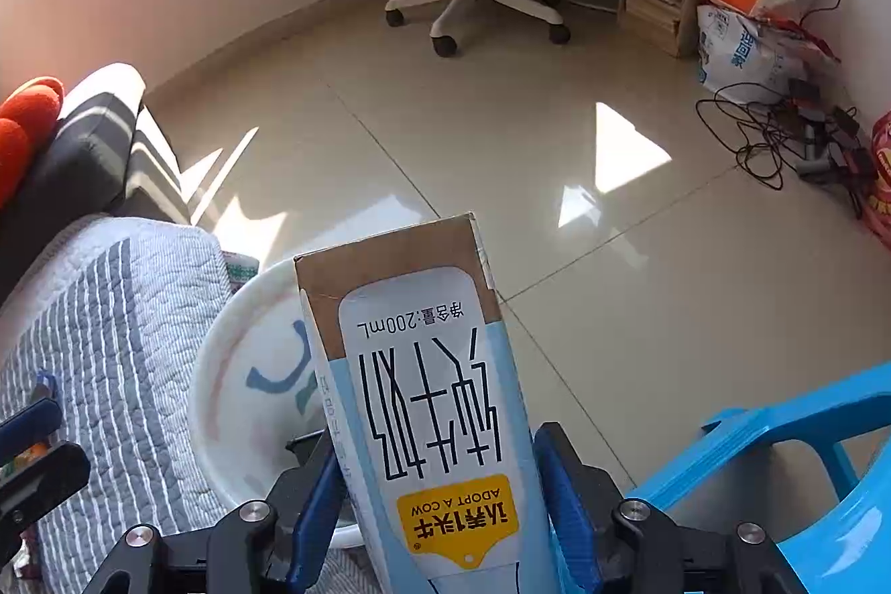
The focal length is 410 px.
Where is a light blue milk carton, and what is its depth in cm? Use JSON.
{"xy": [435, 438], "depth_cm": 9.2}
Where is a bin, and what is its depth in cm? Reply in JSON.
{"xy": [241, 391], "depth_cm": 27.6}
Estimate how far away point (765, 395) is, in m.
0.470
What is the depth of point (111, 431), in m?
0.274
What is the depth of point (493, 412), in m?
0.094
